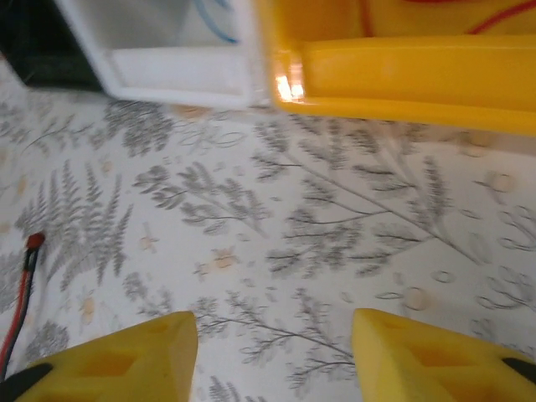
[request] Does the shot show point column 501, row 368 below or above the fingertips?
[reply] below
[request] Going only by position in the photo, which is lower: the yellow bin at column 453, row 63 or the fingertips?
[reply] the fingertips
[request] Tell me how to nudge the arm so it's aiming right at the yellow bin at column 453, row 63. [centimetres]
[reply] right: 5 and up: 7
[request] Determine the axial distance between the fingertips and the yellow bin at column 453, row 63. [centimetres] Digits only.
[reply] 4
